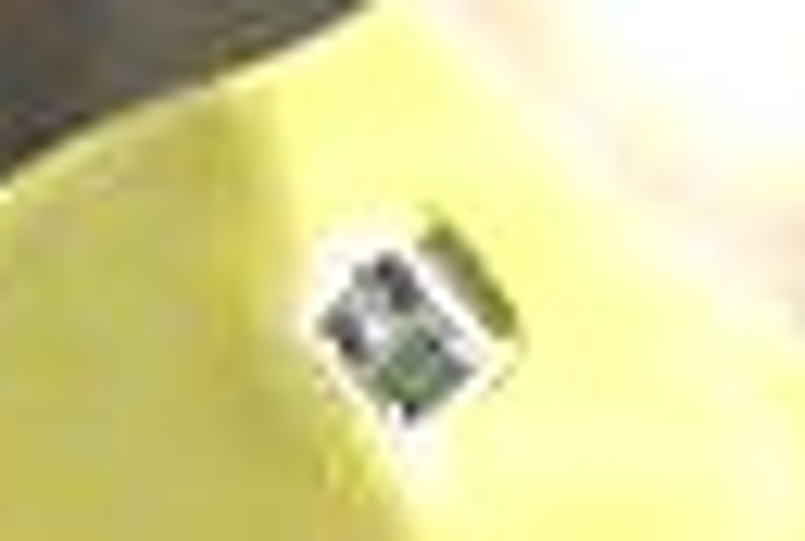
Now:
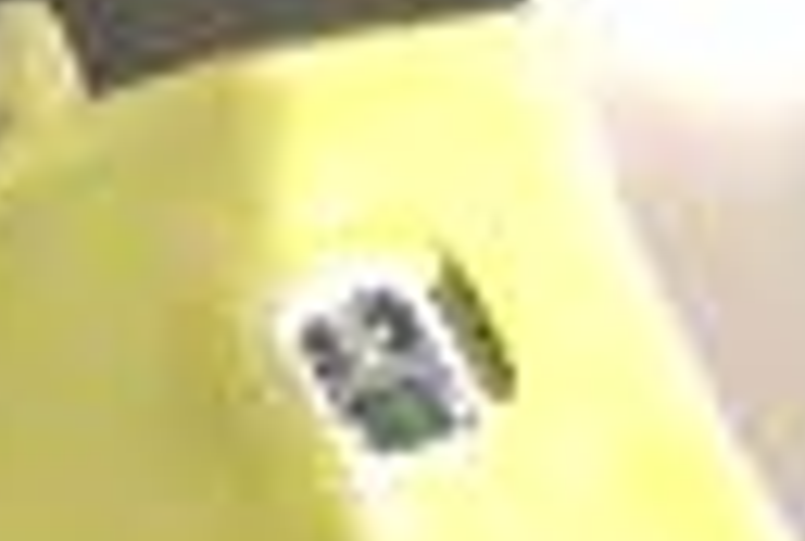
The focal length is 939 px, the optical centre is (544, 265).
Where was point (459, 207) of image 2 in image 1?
[436, 173]
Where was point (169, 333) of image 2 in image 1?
[194, 327]
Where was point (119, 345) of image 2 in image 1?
[154, 349]
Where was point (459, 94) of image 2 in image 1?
[422, 64]
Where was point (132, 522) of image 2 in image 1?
[185, 511]
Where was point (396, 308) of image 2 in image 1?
[395, 271]
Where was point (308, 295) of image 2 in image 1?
[318, 283]
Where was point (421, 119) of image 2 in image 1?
[384, 94]
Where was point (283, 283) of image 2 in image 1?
[293, 272]
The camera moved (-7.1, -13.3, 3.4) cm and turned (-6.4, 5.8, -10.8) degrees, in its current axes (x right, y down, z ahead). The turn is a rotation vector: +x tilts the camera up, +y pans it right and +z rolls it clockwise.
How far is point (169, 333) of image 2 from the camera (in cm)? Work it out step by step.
Same point in image 1: (194, 327)
Lens distortion: too large to triangulate
Depth: about 66.1 cm
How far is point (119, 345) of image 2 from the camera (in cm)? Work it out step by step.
Same point in image 1: (154, 349)
Lens distortion: too large to triangulate
Depth: about 62.9 cm
